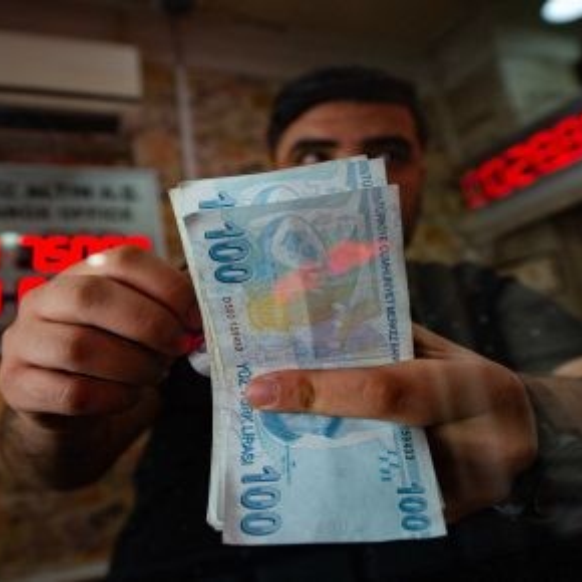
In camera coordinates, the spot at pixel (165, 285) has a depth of 26.8 cm.
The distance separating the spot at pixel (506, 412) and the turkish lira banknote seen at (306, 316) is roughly 10.1 cm.
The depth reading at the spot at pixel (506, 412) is 27.8 cm.
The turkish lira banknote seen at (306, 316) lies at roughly 24.7 cm from the camera.
